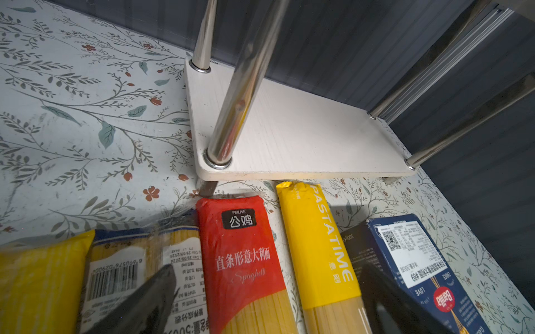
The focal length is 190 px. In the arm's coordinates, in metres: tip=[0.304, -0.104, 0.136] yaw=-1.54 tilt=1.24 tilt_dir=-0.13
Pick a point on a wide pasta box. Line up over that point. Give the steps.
Wide pasta box: at (391, 242)
Spot straight below the gripper: (217, 307)
Error right in the image ~ 0.194 m
Error up in the image ~ 0.065 m
Image right, in the arm's axes = (cos(yaw), sin(yaw)) = (cos(-1.54), sin(-1.54)) = (0.031, -1.000)
Image up, in the arm's axes = (-sin(yaw), cos(yaw)) = (1.000, 0.031)
Move = error right * image right + error up * image up = 0.194 * (0.031, -1.000) + 0.065 * (1.000, 0.031) = (0.071, -0.192) m
Target = tip + move = (0.304, -0.104) + (0.071, -0.192) = (0.375, -0.296) m
Distance to move = sqrt(0.071**2 + (-0.192)**2) = 0.205 m
Already lined up (within 0.02 m)? 0.205 >= 0.02, so no
